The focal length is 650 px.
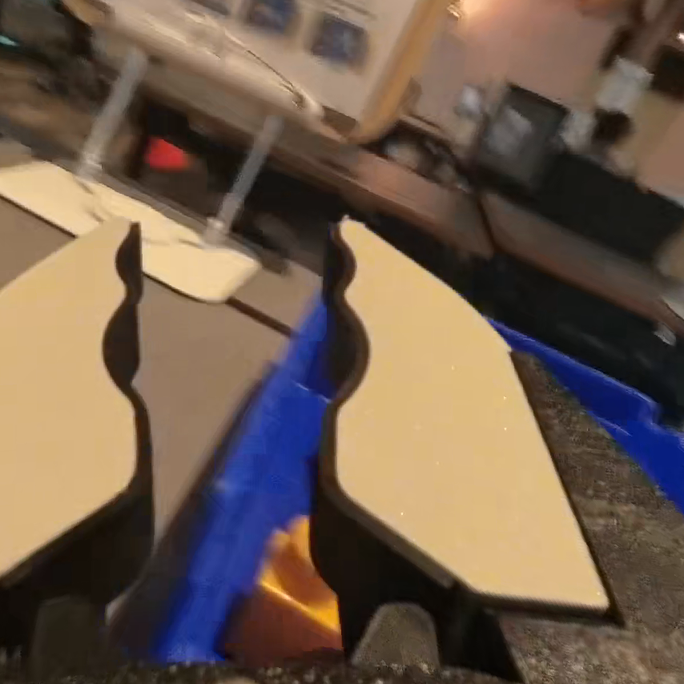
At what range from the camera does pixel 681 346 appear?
1881mm

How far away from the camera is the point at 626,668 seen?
64 millimetres

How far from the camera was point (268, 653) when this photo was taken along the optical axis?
0.244m

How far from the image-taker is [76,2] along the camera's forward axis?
1.738 feet

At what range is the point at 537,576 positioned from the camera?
0.070 m

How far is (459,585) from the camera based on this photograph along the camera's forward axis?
6.8 cm

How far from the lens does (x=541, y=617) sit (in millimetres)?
67

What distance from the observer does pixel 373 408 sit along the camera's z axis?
0.084 metres

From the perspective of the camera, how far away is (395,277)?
107 mm
